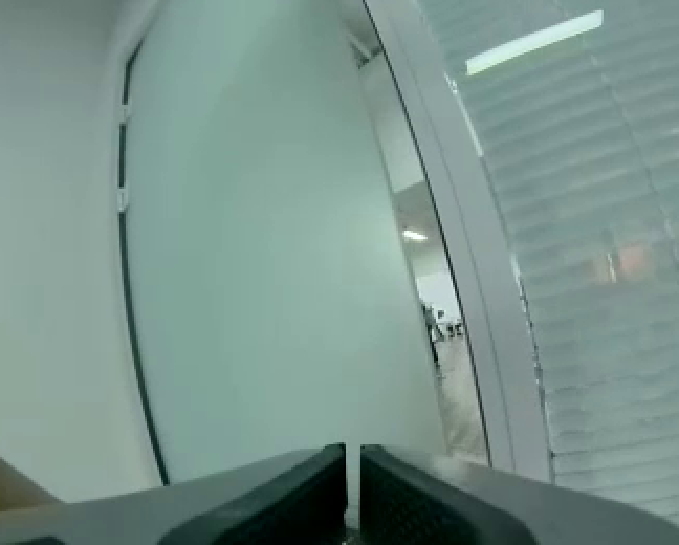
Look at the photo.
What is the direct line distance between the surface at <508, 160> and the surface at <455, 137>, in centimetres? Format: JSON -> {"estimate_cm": 5.0}
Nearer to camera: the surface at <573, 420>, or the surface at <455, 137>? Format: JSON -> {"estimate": "surface at <573, 420>"}
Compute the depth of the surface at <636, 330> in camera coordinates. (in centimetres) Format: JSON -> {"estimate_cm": 17.7}
